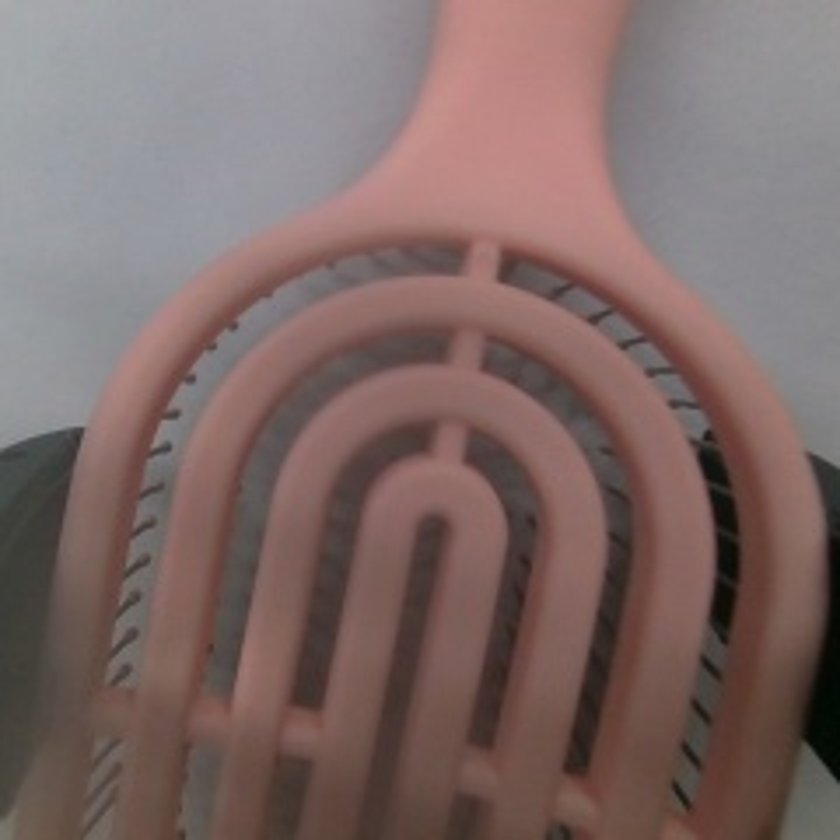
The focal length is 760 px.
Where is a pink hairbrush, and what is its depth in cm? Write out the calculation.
Location: (386, 645)
Edge pixels: (92, 420), (789, 420)
Apparent size = 789 - 92 = 697 px
Actual size: about 6.7 cm
Depth = focal length * actual size / apparent size = 760 * 6.7 / 697 = 7.3 cm
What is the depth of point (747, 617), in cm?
7.1
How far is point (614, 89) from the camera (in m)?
0.102
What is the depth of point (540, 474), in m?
0.069
